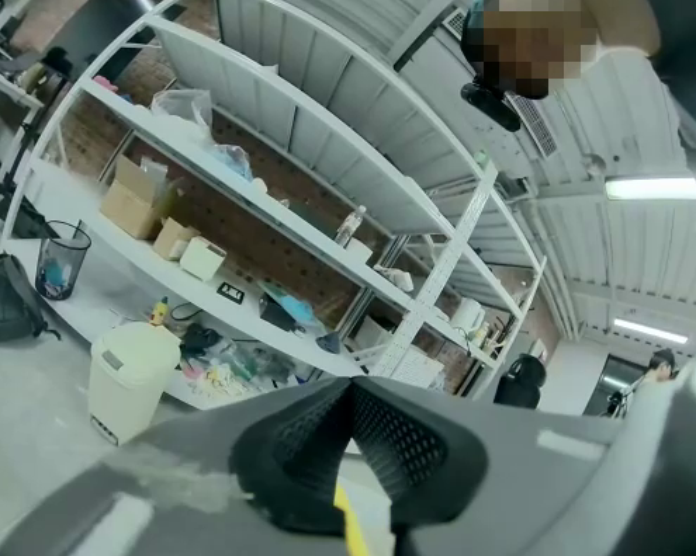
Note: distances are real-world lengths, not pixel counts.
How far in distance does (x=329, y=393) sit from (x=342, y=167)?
1.142 metres

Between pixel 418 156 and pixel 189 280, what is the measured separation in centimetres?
139.5

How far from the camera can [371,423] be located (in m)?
0.091

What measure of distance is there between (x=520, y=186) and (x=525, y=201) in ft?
0.552

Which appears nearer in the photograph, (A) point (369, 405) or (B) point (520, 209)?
(A) point (369, 405)

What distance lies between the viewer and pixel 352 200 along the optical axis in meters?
1.355

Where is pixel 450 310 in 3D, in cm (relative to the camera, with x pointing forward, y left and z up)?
(189.3, -96.8, -31.7)

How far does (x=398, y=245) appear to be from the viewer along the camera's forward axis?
4.957ft

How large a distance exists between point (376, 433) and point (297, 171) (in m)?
1.430

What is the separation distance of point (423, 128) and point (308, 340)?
123.0 centimetres

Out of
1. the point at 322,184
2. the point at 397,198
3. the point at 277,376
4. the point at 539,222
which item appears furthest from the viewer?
the point at 539,222

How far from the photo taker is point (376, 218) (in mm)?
1410

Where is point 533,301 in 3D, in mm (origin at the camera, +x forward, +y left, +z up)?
(2569, -2738, -366)

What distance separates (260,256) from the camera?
1272 mm

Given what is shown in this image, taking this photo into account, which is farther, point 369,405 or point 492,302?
point 492,302

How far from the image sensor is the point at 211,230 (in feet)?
3.752

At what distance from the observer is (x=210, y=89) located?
81.3 centimetres

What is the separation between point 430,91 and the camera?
1.238m

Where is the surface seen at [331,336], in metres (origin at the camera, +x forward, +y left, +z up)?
(1.006, 0.081, -0.283)

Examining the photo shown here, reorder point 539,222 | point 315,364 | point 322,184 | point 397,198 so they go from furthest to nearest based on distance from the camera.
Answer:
point 539,222 → point 322,184 → point 397,198 → point 315,364

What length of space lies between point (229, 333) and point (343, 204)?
3.621 ft

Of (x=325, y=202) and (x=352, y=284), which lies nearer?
(x=325, y=202)

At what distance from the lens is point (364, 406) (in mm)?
98
